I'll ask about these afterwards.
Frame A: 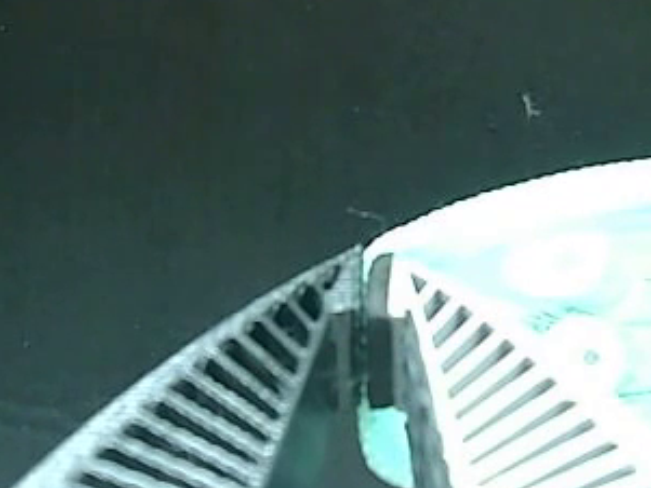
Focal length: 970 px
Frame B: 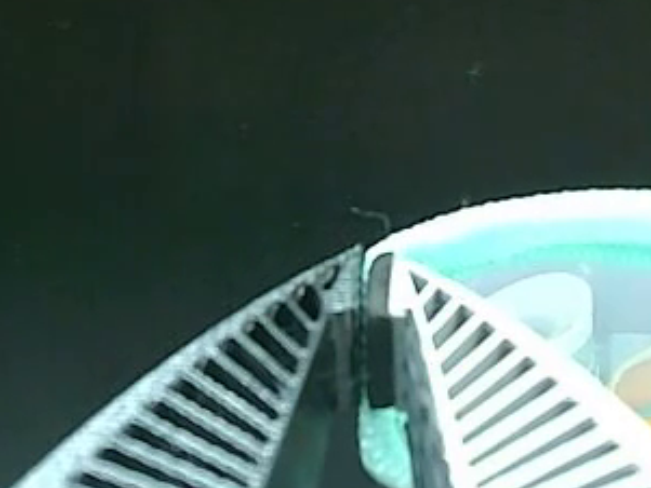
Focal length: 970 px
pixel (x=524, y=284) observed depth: 17.0 cm
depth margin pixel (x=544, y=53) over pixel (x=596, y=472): 16.9 cm
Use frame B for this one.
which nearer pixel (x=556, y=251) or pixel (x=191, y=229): pixel (x=556, y=251)
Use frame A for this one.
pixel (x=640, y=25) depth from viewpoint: 27.7 cm
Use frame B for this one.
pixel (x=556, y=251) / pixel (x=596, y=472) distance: 7.6 cm
